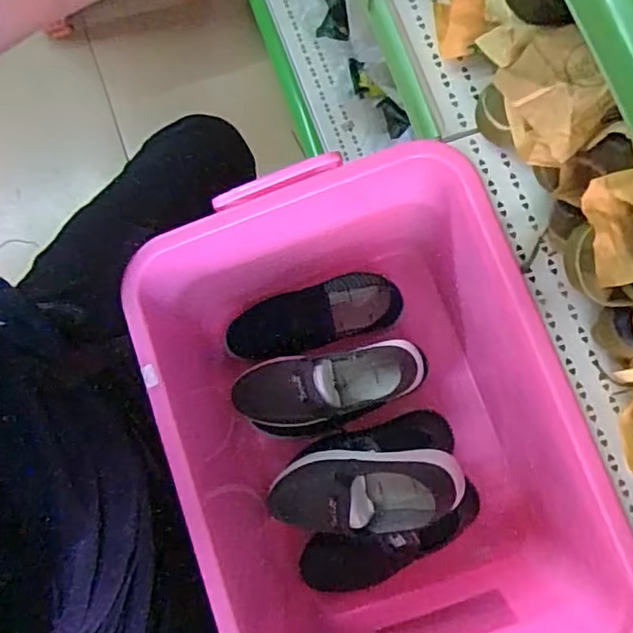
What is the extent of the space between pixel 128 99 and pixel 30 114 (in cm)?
19.1

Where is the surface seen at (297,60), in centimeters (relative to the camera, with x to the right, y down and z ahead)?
(-3.5, -47.1, 110.2)

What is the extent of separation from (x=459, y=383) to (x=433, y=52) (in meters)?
0.46

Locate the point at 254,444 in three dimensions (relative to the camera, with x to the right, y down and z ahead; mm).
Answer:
(-87, 180, 839)

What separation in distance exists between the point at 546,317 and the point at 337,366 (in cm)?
28.3

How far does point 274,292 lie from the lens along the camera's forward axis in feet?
2.85

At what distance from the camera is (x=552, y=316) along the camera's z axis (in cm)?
60.3

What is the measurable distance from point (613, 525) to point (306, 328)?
1.513 feet

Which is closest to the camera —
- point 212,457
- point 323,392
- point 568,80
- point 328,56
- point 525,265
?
point 568,80

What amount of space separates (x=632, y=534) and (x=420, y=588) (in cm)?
35.3

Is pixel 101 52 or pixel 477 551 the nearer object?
pixel 477 551

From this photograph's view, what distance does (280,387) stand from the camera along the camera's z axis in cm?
79.3

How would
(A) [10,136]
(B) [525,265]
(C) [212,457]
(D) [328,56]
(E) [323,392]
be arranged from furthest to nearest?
(A) [10,136] > (D) [328,56] > (C) [212,457] > (E) [323,392] > (B) [525,265]

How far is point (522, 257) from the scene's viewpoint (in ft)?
2.02

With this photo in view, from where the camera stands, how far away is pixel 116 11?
1.21 m

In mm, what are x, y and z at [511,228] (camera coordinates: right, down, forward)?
(204, -92, 625)

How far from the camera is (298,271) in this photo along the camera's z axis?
2.823 feet

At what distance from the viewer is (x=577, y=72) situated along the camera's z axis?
46.9cm

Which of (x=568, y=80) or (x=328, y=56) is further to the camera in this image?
(x=328, y=56)

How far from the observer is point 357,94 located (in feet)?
3.28

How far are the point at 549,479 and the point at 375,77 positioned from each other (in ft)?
2.14

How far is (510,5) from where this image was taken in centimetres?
52.8

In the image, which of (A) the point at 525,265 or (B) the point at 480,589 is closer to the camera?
(A) the point at 525,265
